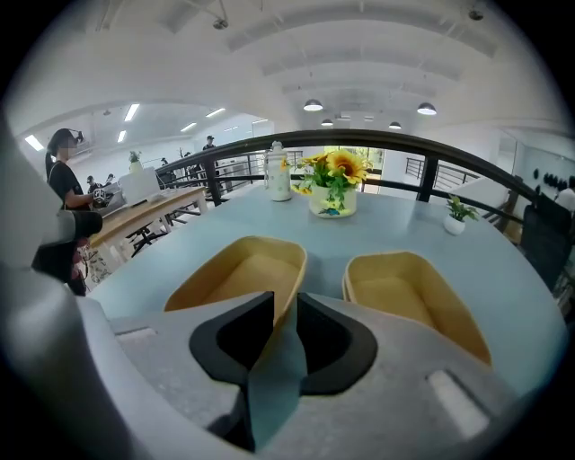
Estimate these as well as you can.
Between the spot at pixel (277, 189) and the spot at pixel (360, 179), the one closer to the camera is the spot at pixel (360, 179).
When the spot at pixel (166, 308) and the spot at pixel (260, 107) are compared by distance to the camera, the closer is the spot at pixel (166, 308).
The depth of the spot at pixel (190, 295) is 135 millimeters.
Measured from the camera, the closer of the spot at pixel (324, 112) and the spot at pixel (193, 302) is the spot at pixel (193, 302).
